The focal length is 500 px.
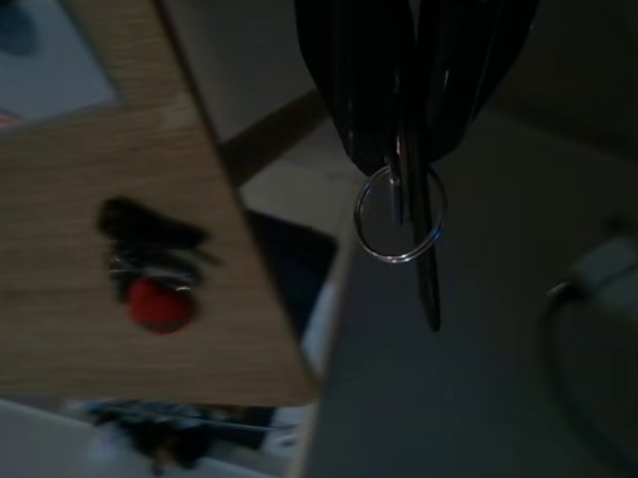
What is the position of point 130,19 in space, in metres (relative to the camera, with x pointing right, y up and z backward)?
(-0.084, 0.098, -0.225)

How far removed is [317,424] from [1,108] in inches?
13.95

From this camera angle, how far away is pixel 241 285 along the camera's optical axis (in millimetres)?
334

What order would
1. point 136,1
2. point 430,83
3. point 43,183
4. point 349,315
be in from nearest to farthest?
point 430,83
point 136,1
point 43,183
point 349,315

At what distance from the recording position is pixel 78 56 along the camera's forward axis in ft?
0.793

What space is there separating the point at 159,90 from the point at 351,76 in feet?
0.650

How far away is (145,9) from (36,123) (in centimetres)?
10.1

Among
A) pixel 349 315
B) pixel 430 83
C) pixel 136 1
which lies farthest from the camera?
pixel 349 315

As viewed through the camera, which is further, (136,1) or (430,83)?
(136,1)

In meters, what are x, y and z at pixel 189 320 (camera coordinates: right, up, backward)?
(-0.090, -0.056, -0.358)

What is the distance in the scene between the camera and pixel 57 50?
242 mm

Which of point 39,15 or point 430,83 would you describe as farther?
point 39,15

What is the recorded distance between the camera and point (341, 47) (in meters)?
0.070

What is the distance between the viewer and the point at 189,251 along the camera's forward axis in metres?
0.318

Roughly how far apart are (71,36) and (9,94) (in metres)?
0.057

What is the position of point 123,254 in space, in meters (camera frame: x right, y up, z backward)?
(-0.121, -0.009, -0.320)

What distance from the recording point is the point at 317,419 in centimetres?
47.4

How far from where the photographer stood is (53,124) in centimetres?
27.4

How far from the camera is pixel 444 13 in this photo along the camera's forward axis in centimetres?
6.8

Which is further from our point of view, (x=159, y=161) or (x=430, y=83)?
(x=159, y=161)

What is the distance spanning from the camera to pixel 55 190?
12.11 inches

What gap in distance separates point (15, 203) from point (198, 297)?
12.6 centimetres
